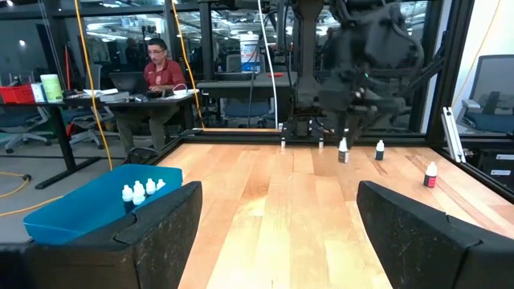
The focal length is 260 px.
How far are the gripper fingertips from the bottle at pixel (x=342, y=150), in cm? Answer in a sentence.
It measures 41.5 centimeters.
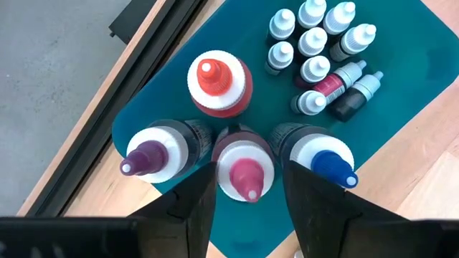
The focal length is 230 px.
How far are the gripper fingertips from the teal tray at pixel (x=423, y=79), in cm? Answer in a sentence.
It measures 12.7 centimeters.
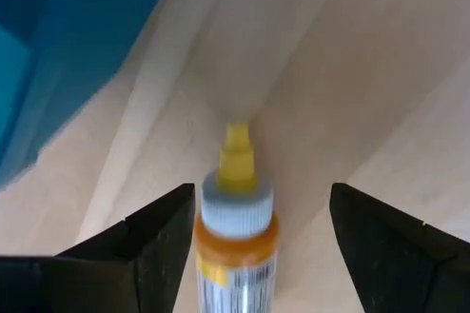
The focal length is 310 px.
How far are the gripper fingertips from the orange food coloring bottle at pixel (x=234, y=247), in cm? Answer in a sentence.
It measures 2.1 centimeters.
